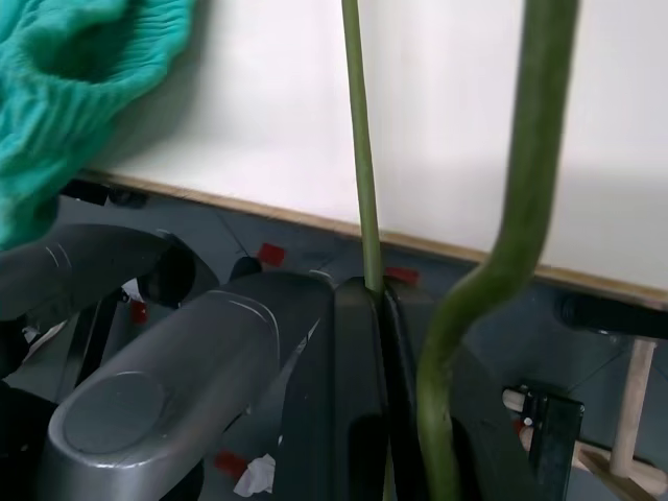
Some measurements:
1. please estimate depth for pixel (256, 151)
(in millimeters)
124 mm
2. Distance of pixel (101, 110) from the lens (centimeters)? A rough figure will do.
12 cm
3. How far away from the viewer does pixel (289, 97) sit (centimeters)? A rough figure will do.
12 cm
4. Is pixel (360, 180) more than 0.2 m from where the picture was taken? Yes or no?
no
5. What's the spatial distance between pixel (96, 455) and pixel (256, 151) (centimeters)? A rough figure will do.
20 cm
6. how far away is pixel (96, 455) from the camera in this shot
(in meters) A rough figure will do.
0.22 m
